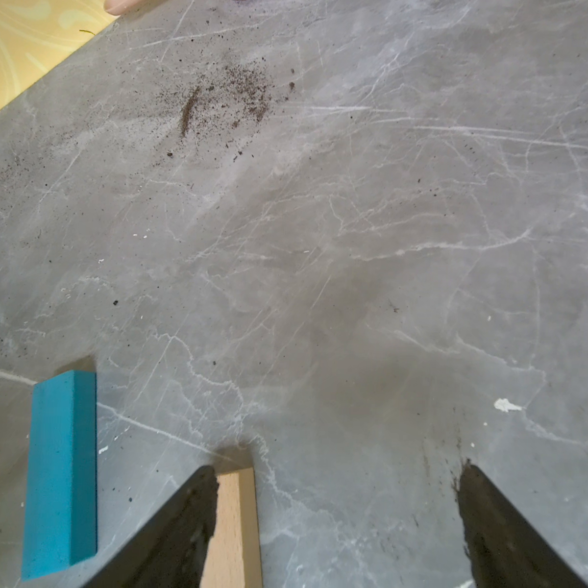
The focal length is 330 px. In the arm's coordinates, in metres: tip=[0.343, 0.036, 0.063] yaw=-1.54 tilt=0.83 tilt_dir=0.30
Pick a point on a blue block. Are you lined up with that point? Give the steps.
Blue block: at (61, 525)
Where the gripper would land, going straight down: (368, 461)
Error right in the image ≈ -0.153 m
Error up in the image ≈ -0.032 m
Image right, in the arm's axes = (cos(yaw), sin(yaw)) = (cos(-1.54), sin(-1.54)) = (0.031, -1.000)
Image up, in the arm's axes = (-sin(yaw), cos(yaw)) = (1.000, 0.031)
Move = error right × image right + error up × image up = -0.153 × (0.031, -1.000) + (-0.032) × (1.000, 0.031) = (-0.037, 0.152) m
Goal = tip + move = (0.343, 0.036) + (-0.037, 0.152) = (0.306, 0.188) m
Length of the move = √((-0.037)² + 0.152²) = 0.156 m
Lined up (within 0.02 m)? 0.156 ≥ 0.02, so no
